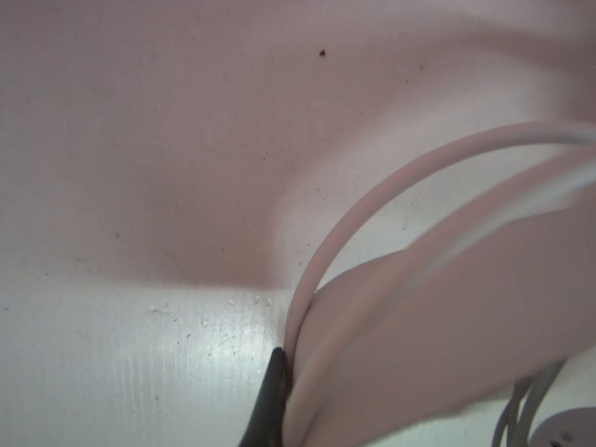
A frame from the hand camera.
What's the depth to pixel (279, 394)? Around 7.1 cm.
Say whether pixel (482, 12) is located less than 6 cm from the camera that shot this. no
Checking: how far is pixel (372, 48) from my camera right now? 10.0 cm, roughly.
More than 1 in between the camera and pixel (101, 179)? yes
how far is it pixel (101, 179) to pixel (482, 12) About 16.1 cm, straight-line.
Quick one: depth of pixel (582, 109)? Looks like 12.6 cm.
